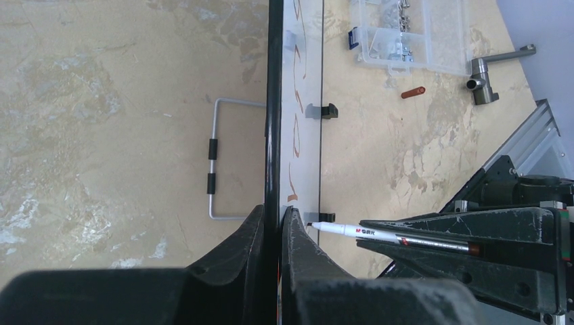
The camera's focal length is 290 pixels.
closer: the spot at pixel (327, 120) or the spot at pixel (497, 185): the spot at pixel (327, 120)
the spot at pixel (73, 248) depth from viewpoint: 12 inches
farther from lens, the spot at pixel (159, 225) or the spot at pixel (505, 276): the spot at pixel (159, 225)
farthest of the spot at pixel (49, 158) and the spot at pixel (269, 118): the spot at pixel (49, 158)
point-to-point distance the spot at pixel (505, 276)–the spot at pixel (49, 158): 16 inches
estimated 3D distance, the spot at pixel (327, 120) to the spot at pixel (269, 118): 13 inches
